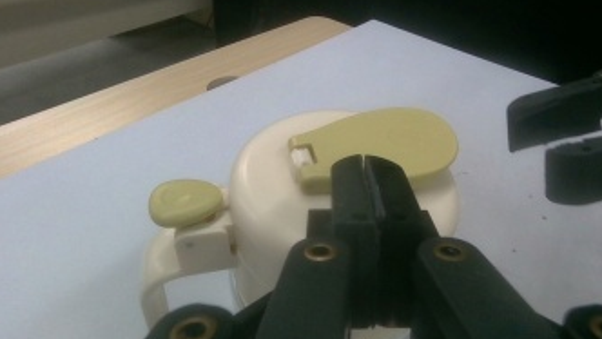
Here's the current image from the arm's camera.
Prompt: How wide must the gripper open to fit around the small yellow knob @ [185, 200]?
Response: 0.015 meters

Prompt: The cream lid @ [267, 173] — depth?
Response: 0.111 meters

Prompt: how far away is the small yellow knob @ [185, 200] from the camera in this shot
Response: 0.118 meters

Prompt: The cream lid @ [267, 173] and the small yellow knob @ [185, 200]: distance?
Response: 0.028 meters

